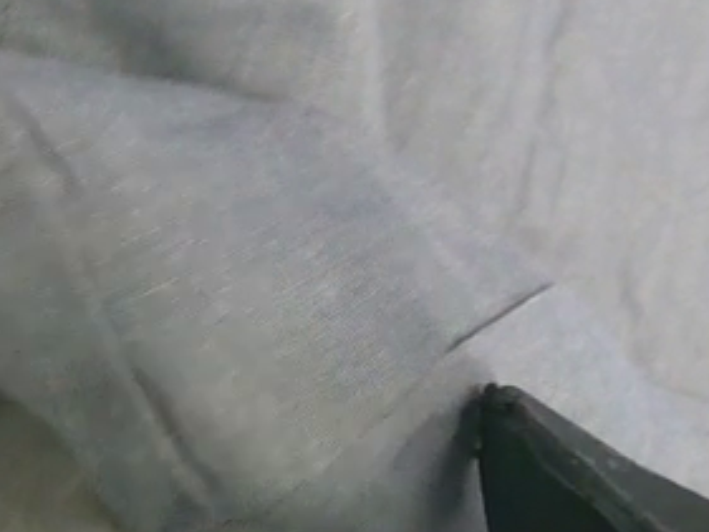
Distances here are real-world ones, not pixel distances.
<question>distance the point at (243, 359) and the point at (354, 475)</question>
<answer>2.5 centimetres</answer>
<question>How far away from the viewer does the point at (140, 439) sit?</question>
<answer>12.9 centimetres</answer>
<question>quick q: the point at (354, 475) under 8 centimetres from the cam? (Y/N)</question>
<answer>N</answer>
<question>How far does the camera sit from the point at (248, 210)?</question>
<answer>14.0 centimetres</answer>
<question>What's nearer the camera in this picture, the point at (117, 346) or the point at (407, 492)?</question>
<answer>the point at (117, 346)</answer>
